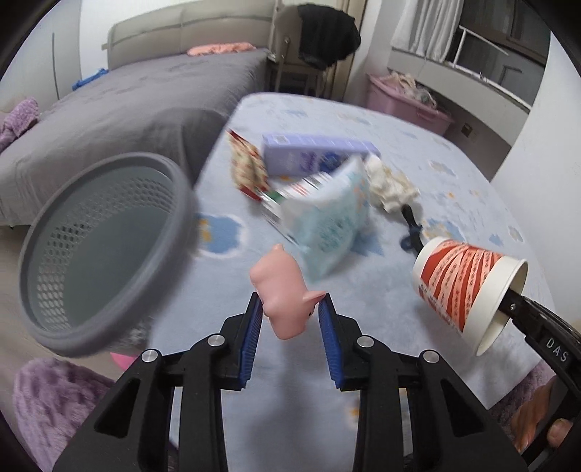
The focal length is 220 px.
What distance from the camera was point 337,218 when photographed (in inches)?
6.82

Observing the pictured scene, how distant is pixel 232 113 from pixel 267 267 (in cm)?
43.2

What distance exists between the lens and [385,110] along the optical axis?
3.591 ft

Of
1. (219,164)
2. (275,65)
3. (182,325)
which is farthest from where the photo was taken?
(275,65)

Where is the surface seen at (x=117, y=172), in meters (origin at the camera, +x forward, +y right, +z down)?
(0.242, -0.254, -0.103)

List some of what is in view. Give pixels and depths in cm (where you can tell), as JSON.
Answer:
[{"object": "grey mesh basket", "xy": [185, 214]}, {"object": "pink toy pig", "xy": [283, 290], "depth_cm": 11.0}, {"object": "grey bed", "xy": [127, 108], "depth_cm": 32.0}, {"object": "light-blue patterned blanket", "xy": [417, 153], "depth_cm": 40.6}, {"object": "black garment", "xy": [326, 36]}, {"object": "purple box", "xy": [309, 153], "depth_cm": 24.8}]

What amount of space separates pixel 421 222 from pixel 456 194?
0.573 feet

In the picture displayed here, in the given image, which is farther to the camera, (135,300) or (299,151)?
(299,151)

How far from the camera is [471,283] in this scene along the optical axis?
100 millimetres

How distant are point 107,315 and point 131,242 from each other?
0.871 feet

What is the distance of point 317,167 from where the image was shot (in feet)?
0.873

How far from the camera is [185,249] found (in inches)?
7.00

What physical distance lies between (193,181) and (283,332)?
36.2 centimetres

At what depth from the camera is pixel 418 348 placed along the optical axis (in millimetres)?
156

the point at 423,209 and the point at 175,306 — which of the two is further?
the point at 423,209

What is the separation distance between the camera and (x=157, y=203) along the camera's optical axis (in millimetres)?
286

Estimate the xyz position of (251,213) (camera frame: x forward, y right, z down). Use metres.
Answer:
(0.223, -0.040, -0.030)

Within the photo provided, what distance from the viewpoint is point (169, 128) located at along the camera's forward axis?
1.045 feet
